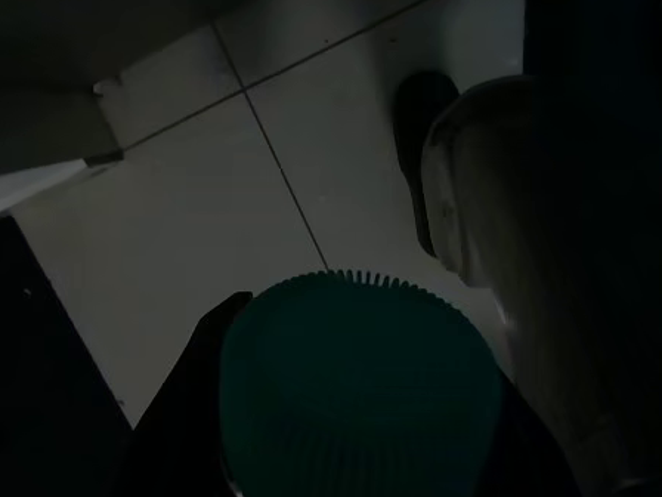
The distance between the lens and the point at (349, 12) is 22.6 in.
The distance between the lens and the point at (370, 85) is 23.4 in.
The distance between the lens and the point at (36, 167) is 17.9 in.
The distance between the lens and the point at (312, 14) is 22.7 in.
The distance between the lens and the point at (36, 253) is 26.3 in.
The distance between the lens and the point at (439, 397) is 2.7 in.
